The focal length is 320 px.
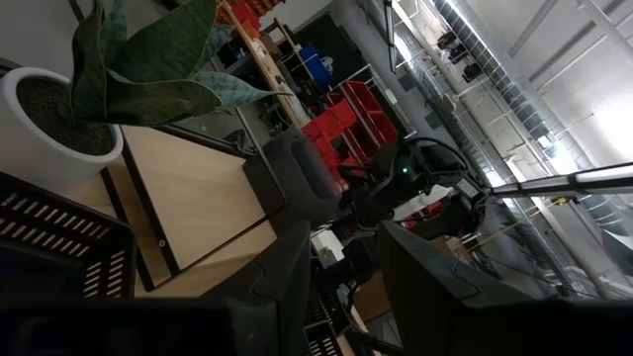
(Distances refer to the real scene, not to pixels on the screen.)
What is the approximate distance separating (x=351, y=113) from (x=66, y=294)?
213.0cm

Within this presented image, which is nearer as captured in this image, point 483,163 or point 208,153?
point 208,153

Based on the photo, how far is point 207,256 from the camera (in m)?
0.332

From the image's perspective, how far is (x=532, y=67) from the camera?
10.596 ft

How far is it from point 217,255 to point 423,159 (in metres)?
0.377

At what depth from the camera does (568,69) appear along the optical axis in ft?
9.297

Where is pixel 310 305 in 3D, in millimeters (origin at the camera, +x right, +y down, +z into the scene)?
(-16, 232, 599)

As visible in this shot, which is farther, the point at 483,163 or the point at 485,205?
the point at 483,163

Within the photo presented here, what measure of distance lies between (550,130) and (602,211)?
889 millimetres

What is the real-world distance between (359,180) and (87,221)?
0.441 metres

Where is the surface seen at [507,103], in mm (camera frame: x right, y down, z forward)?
(2117, -869, 3553)

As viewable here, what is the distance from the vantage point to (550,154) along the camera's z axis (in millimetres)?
3326

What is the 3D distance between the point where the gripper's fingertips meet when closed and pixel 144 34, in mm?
226

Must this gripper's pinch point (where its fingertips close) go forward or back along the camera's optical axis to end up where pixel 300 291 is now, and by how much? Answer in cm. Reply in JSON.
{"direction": "back", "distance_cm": 2.7}

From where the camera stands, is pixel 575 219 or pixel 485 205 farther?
pixel 575 219

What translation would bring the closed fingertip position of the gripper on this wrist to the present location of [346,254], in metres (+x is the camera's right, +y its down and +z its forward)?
(0.058, 0.158, 0.661)

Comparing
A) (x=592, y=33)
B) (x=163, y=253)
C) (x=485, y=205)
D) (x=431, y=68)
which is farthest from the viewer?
(x=431, y=68)

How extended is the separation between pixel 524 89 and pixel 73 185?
152.72 inches

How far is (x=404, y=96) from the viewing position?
14.921ft

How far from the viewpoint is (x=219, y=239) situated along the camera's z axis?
1.405ft

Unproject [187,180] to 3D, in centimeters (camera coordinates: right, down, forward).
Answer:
(-17.9, -0.1, 43.7)

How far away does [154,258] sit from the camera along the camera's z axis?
0.343 meters

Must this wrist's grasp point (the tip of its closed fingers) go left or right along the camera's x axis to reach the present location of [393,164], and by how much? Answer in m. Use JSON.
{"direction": "right", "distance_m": 0.114}

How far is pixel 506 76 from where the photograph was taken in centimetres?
334.1

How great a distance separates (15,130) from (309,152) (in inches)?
20.43

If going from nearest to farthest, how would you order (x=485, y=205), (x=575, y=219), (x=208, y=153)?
(x=208, y=153), (x=485, y=205), (x=575, y=219)

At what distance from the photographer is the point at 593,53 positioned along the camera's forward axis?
2518 millimetres
